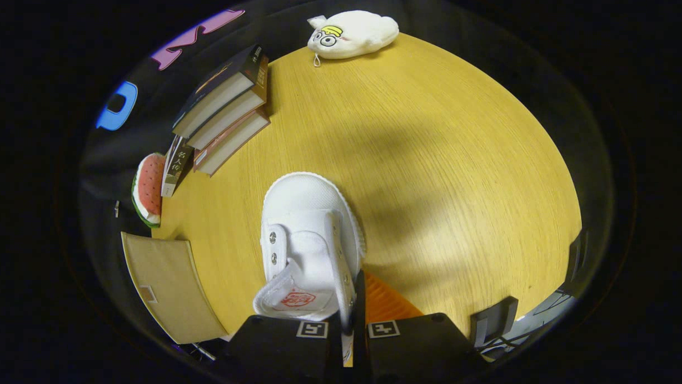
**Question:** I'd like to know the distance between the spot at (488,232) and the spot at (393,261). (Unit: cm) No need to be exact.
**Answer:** 10

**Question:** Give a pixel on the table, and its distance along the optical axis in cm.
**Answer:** (443,162), 16 cm

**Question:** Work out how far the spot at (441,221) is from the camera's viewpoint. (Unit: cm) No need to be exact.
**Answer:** 15

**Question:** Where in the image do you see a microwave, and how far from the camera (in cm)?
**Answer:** Can't see any microwave

